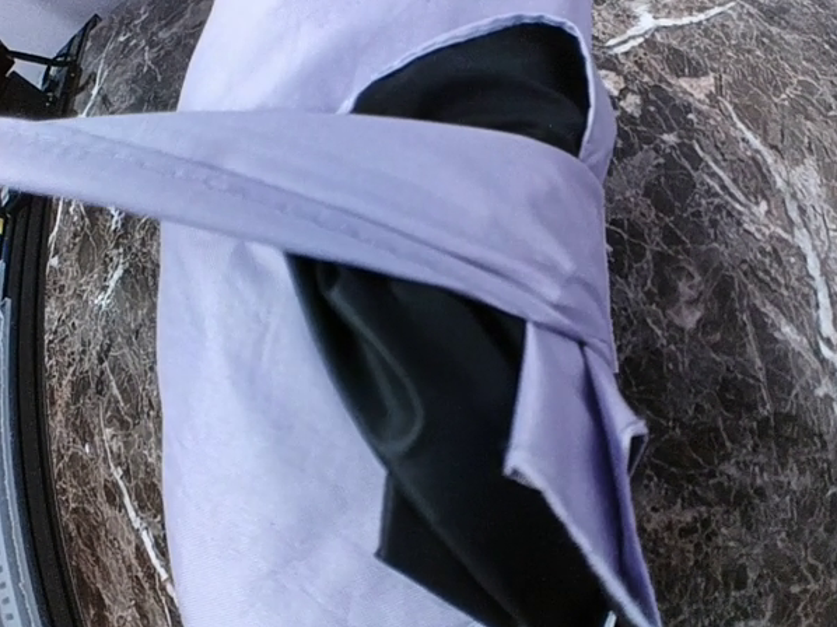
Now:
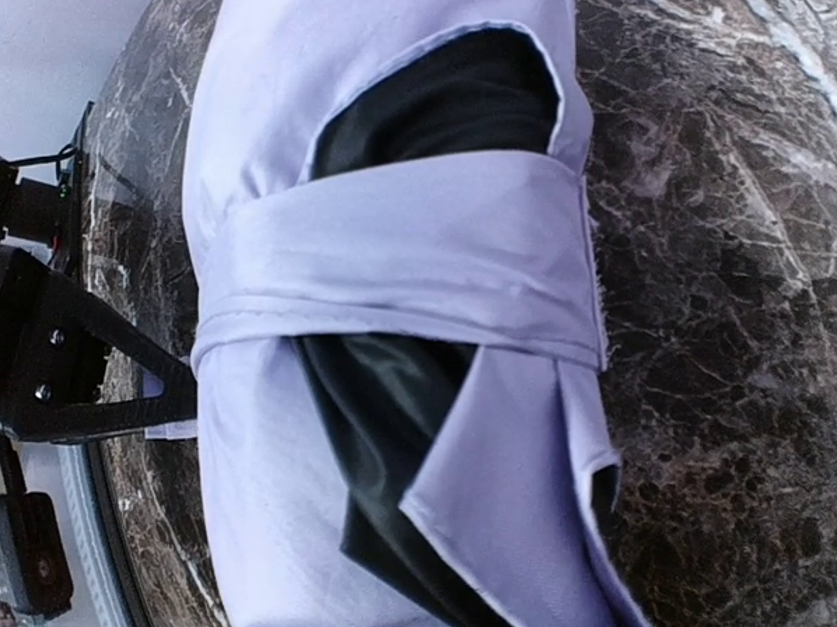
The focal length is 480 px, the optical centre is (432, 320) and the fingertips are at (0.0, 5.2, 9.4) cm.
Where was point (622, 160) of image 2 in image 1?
[670, 293]
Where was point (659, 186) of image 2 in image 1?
[692, 321]
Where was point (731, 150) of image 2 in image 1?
[745, 311]
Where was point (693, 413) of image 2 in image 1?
[680, 483]
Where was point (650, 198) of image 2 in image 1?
[683, 328]
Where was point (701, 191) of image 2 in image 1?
[719, 333]
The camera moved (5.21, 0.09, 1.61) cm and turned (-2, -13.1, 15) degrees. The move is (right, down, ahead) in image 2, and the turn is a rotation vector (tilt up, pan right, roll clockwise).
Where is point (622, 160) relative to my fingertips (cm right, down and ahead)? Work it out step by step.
Match in image 1: (670, 293)
Lens distortion: too large to triangulate
Depth by eye: about 9.5 cm
Right of the camera: about 4.1 cm
Down from the camera: about -3.5 cm
From the fingertips = (right, down, depth) - fingertips = (4.1, -3.5, 9.5) - (0.0, 5.2, 9.4) = (4.1, -8.7, 0.1) cm
Between the fingers? no
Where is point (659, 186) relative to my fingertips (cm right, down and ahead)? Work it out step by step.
Match in image 1: (692, 321)
Lens distortion: too large to triangulate
Depth by eye: about 9.0 cm
Right of the camera: about 4.7 cm
Down from the camera: about -2.8 cm
From the fingertips = (right, down, depth) - fingertips = (4.7, -2.8, 9.0) - (0.0, 5.2, 9.4) = (4.7, -8.0, -0.4) cm
Between the fingers? no
